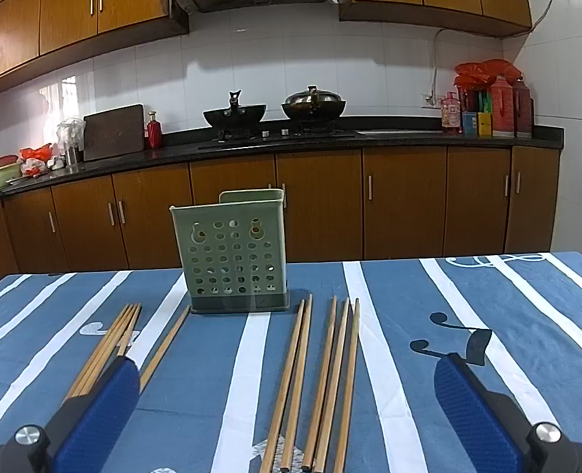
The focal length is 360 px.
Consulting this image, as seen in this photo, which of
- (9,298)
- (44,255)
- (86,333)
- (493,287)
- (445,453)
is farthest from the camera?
(44,255)

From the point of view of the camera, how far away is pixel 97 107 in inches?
74.48

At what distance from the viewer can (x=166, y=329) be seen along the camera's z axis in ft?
1.33

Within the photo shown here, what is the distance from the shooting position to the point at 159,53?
1823 millimetres

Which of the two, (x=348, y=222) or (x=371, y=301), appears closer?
(x=371, y=301)

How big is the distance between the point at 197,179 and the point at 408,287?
1213mm

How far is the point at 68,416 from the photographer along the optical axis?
0.07 metres

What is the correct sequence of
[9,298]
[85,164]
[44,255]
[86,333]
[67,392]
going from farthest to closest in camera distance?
[85,164] → [44,255] → [9,298] → [86,333] → [67,392]

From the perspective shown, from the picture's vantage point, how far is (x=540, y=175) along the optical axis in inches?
60.47

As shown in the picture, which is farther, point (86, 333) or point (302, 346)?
point (86, 333)

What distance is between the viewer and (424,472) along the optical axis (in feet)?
0.66

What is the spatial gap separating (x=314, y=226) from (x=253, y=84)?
939mm

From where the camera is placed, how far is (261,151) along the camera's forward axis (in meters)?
1.48

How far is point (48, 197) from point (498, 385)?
6.180ft

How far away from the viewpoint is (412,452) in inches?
8.66

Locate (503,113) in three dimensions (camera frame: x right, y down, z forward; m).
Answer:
(1.150, -0.691, 1.616)

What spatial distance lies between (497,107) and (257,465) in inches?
80.10

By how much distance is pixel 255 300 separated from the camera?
439 millimetres

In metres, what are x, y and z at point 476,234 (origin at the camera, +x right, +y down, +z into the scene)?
(0.934, -0.022, 1.629)

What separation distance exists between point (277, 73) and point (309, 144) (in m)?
0.71

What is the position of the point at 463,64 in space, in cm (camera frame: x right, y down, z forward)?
(106.6, -108.6, 184.8)

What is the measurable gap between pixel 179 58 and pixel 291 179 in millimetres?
1079

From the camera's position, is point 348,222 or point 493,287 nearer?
point 493,287
